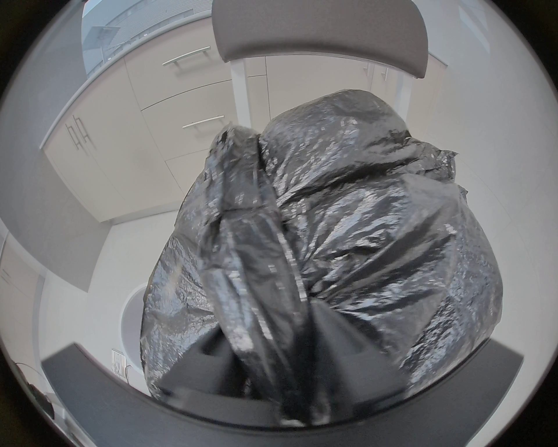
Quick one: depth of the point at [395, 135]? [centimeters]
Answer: Approximately 12.1 cm
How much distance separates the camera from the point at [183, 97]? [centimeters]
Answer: Approximately 34.4 cm
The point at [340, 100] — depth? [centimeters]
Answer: Approximately 13.7 cm
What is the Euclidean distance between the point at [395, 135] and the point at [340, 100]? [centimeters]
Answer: Approximately 7.3 cm
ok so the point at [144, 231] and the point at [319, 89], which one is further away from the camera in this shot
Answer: The point at [144, 231]
